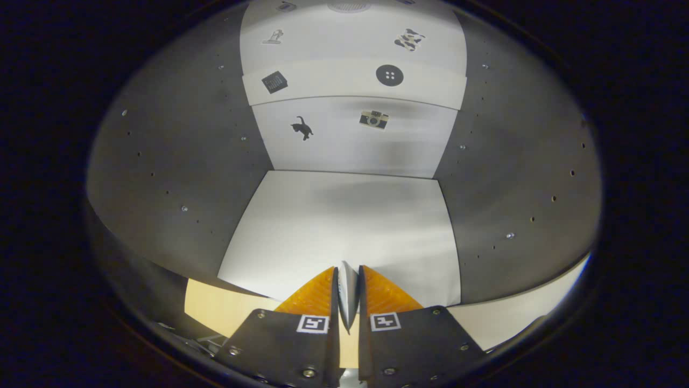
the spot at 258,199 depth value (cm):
28.9
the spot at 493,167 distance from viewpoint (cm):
14.4
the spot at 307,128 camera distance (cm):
27.2
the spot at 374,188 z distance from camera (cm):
30.1
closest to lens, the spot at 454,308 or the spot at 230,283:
spot at 454,308
